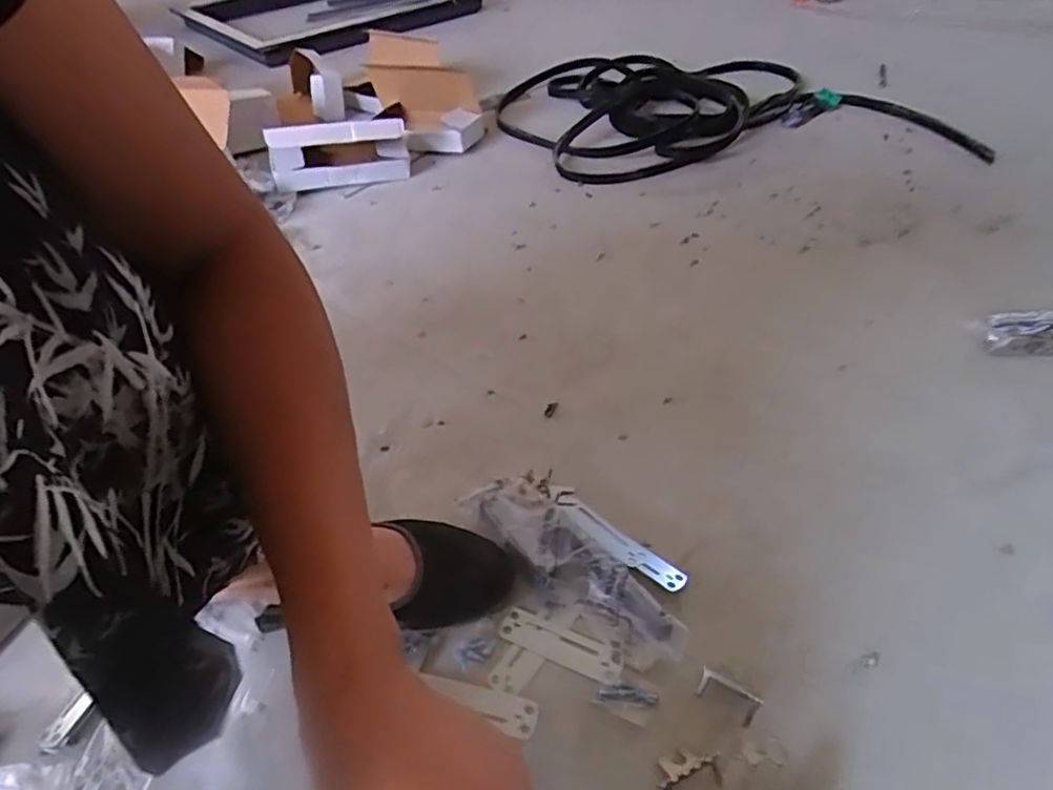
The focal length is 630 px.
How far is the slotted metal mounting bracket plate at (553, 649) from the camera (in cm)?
47.9
